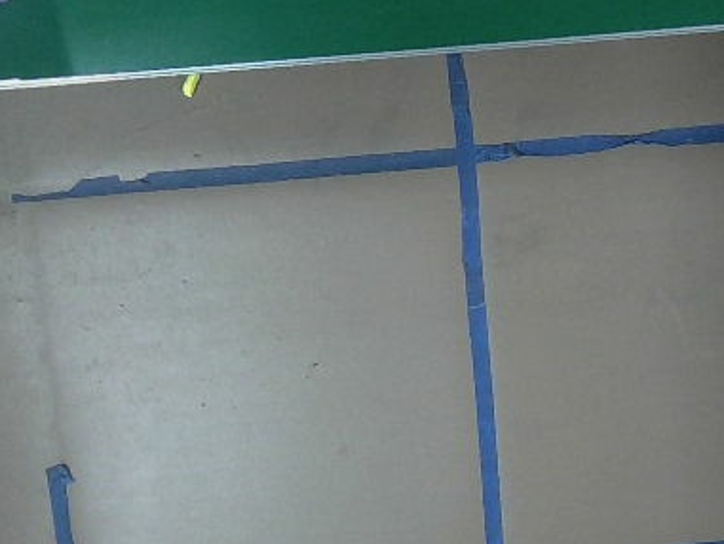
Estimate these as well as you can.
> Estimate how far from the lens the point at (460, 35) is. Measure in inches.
It's roughly 15.8 inches from the lens.
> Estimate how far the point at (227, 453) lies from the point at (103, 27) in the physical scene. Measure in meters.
About 0.244 meters, straight-line.
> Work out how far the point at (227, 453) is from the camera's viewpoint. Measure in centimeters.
52.0 centimeters.
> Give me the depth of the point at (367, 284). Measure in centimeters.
I'd estimate 49.9 centimeters.
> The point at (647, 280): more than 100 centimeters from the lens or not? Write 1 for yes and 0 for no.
0
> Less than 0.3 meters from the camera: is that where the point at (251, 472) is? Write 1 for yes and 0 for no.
0
